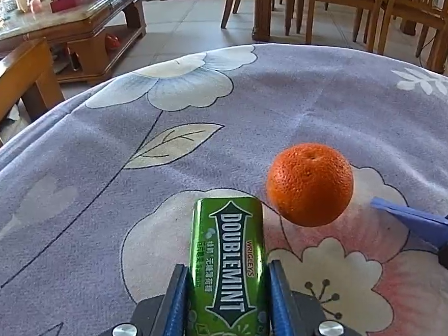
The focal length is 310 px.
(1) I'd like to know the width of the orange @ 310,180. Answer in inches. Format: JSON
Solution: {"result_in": 1.4}
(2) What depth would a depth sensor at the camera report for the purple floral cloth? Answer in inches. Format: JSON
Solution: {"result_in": 5.4}
